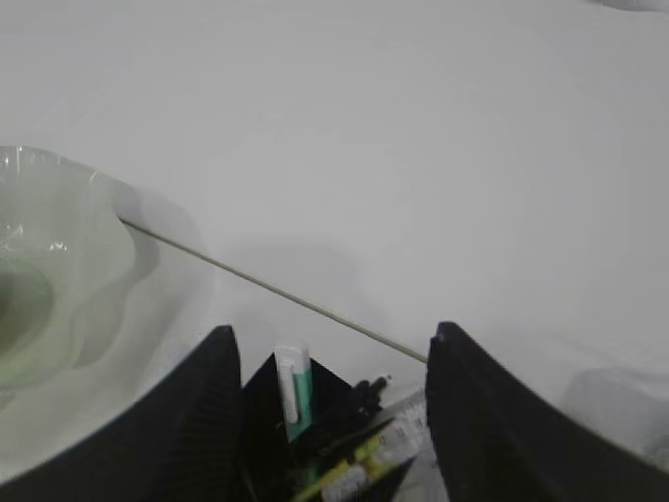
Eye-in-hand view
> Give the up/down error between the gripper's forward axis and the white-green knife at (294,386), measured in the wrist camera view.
Down: 0.081 m.
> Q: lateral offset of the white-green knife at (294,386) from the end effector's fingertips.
Left: 0.015 m.
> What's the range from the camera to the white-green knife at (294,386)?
0.224 m.
